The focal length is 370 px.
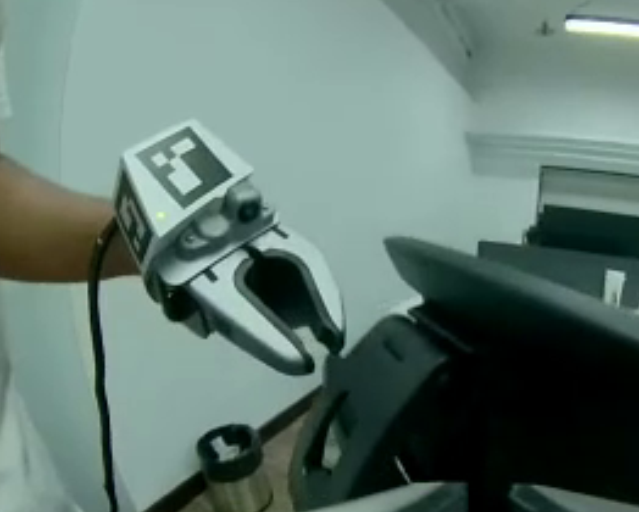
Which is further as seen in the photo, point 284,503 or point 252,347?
point 284,503

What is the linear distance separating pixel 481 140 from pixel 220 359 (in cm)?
400.1

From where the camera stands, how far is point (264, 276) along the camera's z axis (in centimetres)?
31.4

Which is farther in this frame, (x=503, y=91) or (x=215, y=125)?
(x=503, y=91)

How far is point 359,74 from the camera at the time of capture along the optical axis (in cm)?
239.9

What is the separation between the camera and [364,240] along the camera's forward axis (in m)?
2.627

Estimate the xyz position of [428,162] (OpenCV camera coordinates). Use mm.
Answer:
(972, -915, 3411)

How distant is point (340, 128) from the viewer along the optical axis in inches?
90.77

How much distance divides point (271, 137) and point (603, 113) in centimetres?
397.1

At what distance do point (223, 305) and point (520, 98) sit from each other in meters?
4.978

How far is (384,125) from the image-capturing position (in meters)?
2.706

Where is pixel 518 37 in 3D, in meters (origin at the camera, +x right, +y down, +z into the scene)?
(2.238, -2.918, 3.947)

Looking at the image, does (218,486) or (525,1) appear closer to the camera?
(218,486)

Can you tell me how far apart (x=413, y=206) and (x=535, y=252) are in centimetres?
169.4

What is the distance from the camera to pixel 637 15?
2510 mm

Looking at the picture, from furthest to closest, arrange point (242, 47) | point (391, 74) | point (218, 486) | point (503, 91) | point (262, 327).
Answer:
point (503, 91) > point (391, 74) > point (242, 47) > point (218, 486) > point (262, 327)

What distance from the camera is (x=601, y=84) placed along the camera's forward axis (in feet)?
11.033

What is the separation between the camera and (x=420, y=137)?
325.0 centimetres

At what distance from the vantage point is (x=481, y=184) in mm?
4684

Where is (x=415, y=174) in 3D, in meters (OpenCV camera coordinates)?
(0.809, -0.740, 3.219)

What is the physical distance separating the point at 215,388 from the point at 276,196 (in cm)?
93.7

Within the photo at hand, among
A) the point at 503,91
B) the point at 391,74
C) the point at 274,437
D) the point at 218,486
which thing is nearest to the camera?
the point at 218,486

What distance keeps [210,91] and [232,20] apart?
33.5 centimetres
